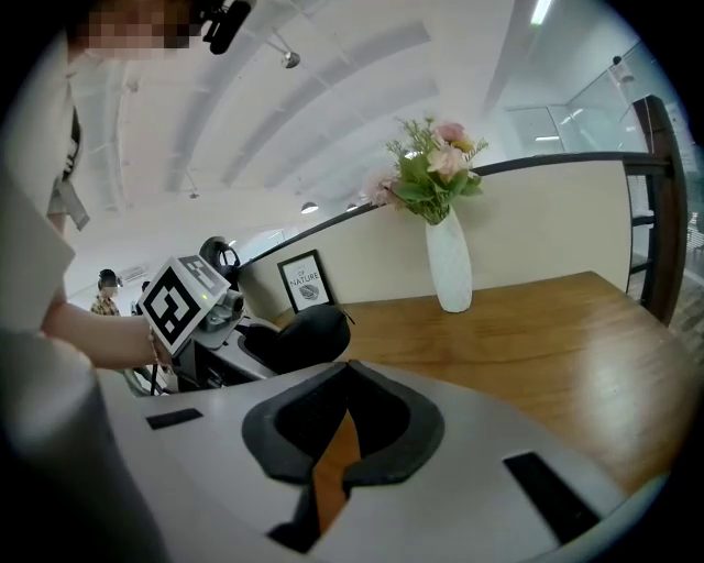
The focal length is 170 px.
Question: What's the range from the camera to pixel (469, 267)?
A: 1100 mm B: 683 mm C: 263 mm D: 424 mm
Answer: C

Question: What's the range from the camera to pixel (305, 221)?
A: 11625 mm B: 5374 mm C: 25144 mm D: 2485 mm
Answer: B

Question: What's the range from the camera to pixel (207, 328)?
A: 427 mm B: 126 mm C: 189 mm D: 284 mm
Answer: B

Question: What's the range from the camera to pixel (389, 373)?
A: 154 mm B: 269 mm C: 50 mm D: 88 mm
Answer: D

